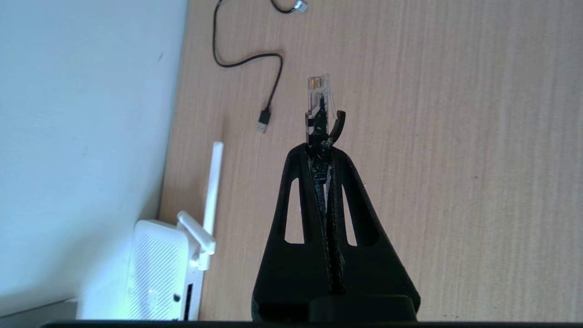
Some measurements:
The scene depth at point column 53, row 262 is 34.9 centimetres.
From the viewpoint of this photo, point column 299, row 33 is 36.4 centimetres away.
Relative to the camera, point column 94, row 304 sits at a depth of 39.2 centimetres.
Relative to the camera, point column 222, row 252 sits at a depth of 39.1 centimetres.
Point column 225, row 310 is at a depth of 38.0 centimetres.
From the viewpoint of this photo, point column 261, row 168 is 37.2 centimetres away.
Looking through the camera, point column 120, row 263 is about 41.7 centimetres away.
In the real scene, point column 299, row 33 and point column 120, row 263 are separated by 39.5 centimetres, point to point.
